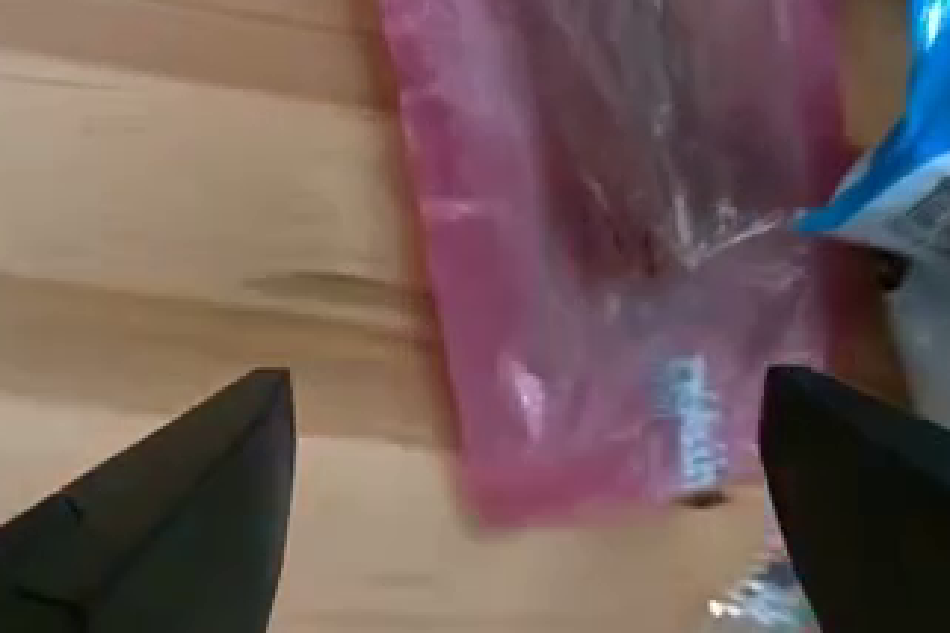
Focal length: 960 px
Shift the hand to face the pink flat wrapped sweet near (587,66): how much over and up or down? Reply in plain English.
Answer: Depth aside, aligning with the pink flat wrapped sweet near (587,66) needs a move of 0.6 cm right and 3.5 cm up.
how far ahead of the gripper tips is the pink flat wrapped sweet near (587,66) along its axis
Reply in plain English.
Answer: Measured along the approach axis, the fingertips are short of the pink flat wrapped sweet near (587,66) by 1.8 cm.
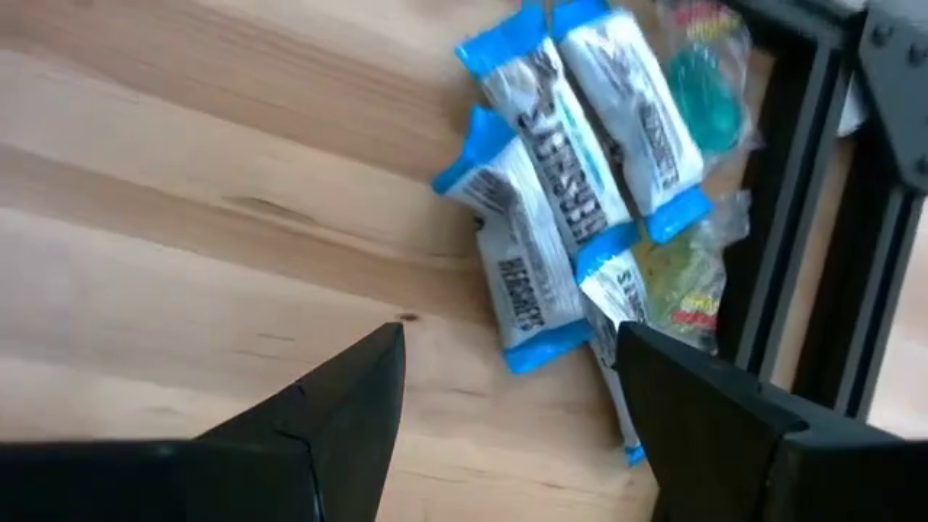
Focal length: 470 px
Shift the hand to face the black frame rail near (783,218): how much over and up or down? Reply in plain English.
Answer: Depth aside, aligning with the black frame rail near (783,218) needs a move of 10.9 cm right and 0.8 cm up.
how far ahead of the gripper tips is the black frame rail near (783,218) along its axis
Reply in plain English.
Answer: Measured along the approach axis, the fingertips are short of the black frame rail near (783,218) by 7.9 cm.
